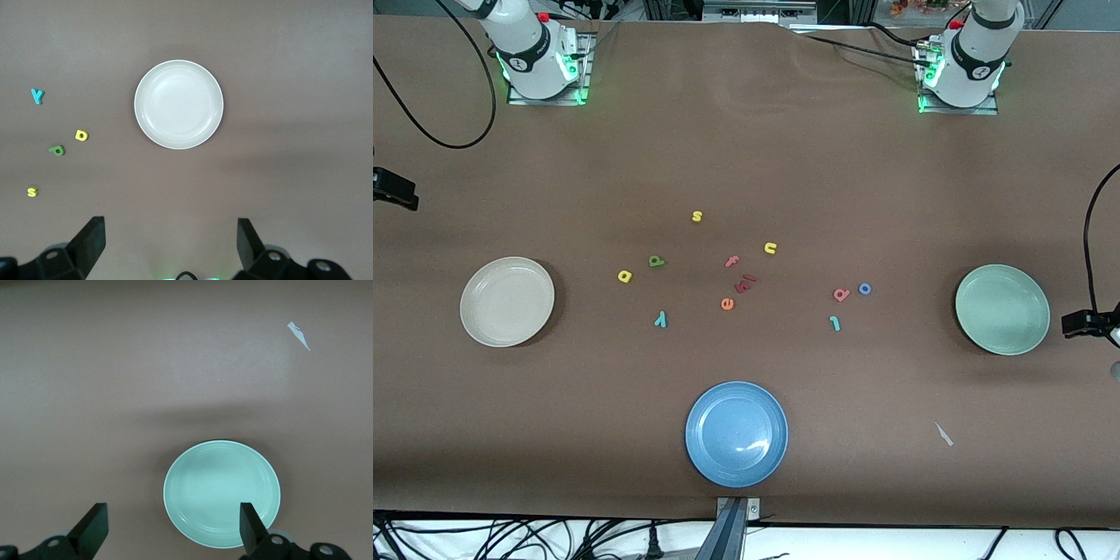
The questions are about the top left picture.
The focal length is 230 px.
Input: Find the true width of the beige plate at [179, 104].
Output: about 19.8 cm
